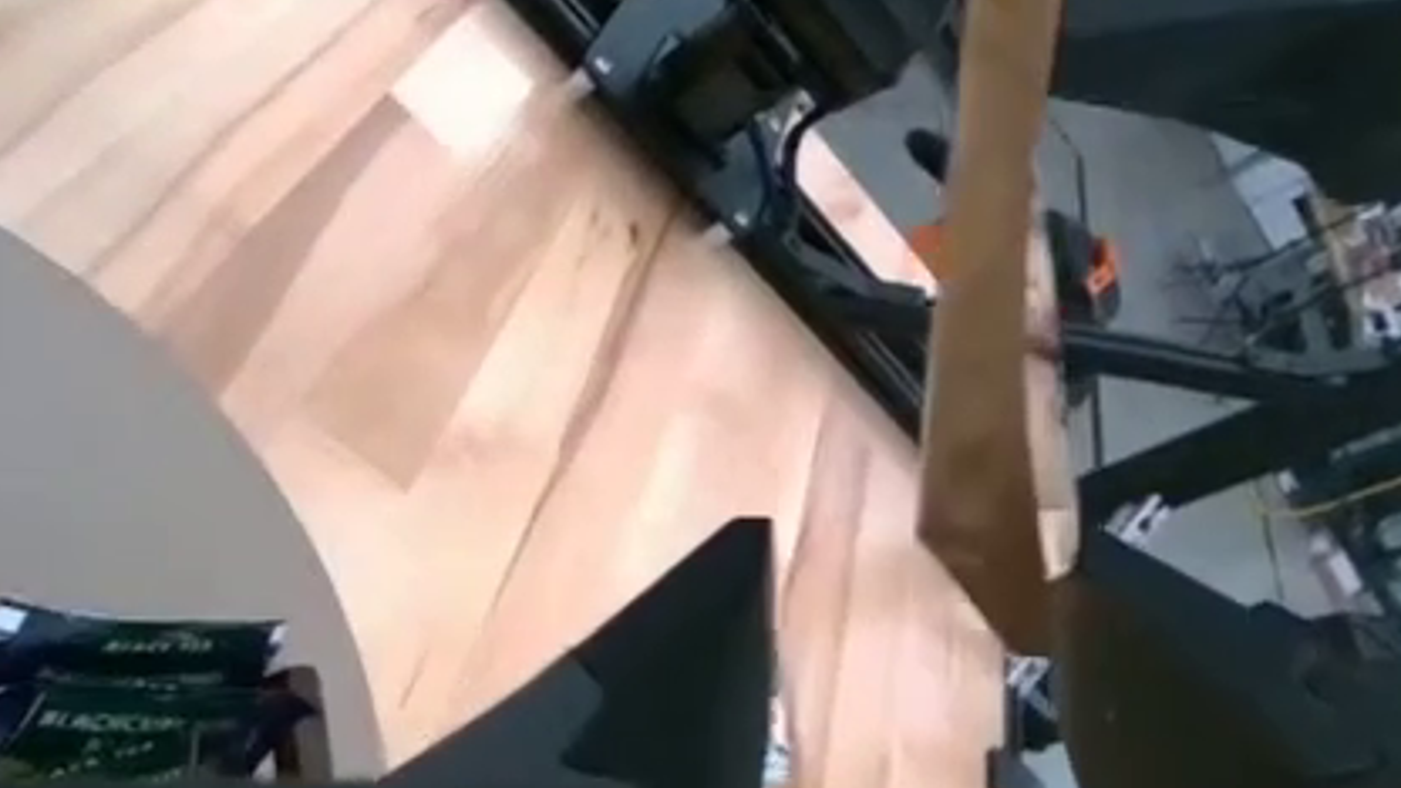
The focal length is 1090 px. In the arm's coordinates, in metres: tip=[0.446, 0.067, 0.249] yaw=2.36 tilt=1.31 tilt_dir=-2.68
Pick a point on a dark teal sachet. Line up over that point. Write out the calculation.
Dark teal sachet: pixel (102, 695)
Going straight down, the gripper lands: below the image
Gap right in the image ≈ -0.020 m
Gap up in the image ≈ 0.043 m
Image right, in the arm's axes = (cos(yaw), sin(yaw)) = (cos(2.36), sin(2.36)) = (-0.710, 0.704)
Image up, in the arm's axes = (-sin(yaw), cos(yaw)) = (-0.704, -0.710)
Move = gap right × image right + gap up × image up = -0.020 × (-0.710, 0.704) + 0.043 × (-0.704, -0.710) = (-0.016, -0.045) m
Target = tip + move = (0.446, 0.067) + (-0.016, -0.045) = (0.430, 0.022) m
Length of the move = √((-0.016)² + (-0.045)²) = 0.048 m
Already lined up (within 0.02 m)? 0.048 ≥ 0.02, so no
